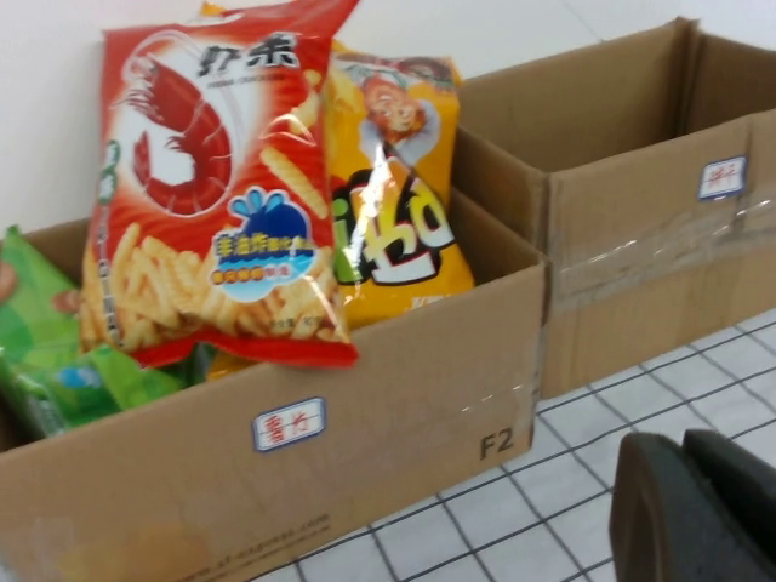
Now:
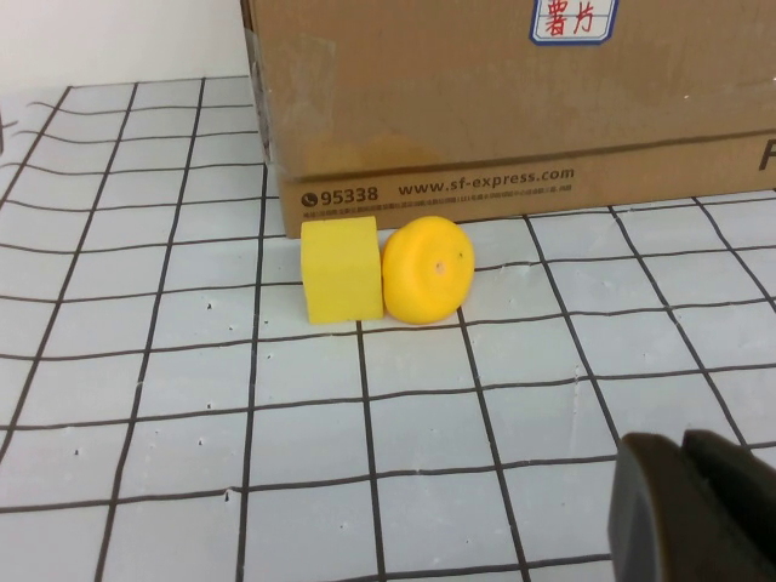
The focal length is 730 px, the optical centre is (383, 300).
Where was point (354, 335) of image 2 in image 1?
out of view
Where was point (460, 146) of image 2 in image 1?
[217, 538]
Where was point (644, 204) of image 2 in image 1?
[397, 513]
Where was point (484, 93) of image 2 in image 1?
[227, 499]
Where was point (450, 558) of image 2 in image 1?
out of view
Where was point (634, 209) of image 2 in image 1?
[389, 522]
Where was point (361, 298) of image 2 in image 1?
out of view
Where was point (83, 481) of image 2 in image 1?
out of view
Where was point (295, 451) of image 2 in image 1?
out of view
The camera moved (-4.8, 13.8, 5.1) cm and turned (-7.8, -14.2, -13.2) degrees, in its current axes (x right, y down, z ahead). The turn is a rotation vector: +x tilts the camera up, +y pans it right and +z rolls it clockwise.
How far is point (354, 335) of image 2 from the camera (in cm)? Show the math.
In image 1: out of view, so can't triangulate
Depth by eye ≈ 34.8 cm
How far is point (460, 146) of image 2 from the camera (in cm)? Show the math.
In image 1: (217, 538)
Lens distortion: small
Without the rotation = (217, 538) rotated by (7.8, 14.2, 13.2) degrees = (366, 406)
Shift in y = 406 − 146 = 260 px
Pixels from centre = 406 − 300 = 106 px
Depth = (focal length × move down − pixels from centre × move ahead) ÷ shift = (730 × 13.8 − 106 × 5.1) ÷ 260 = (10074 − 540.6) ÷ 260 = 9533.4 ÷ 260 = 36.7 cm
